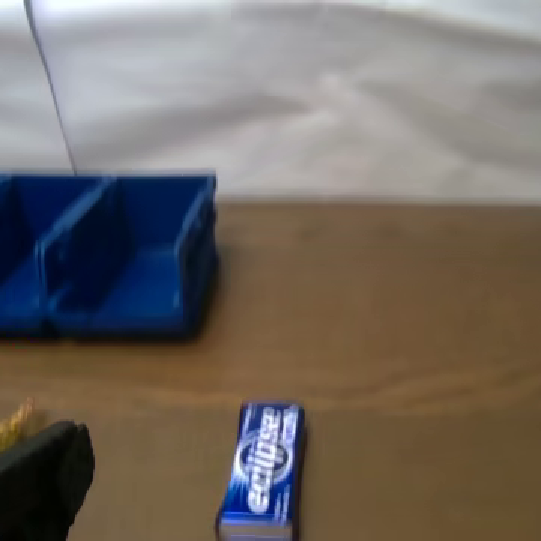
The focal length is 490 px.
Is the blue tray near [128, 250] currently left of the gripper? (Y/N)
=> Y.
In comparison with the blue tray near [128, 250], is the blue pack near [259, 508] positioned left or right in the photo?
=> Right.
Which direction in the image, down or up, should the blue tray near [128, 250] be moved toward the blue pack?
=> Down.
Is the blue tray near [128, 250] supposed to come closer to the camera or go farther from the camera to get to the blue pack?
=> Closer.
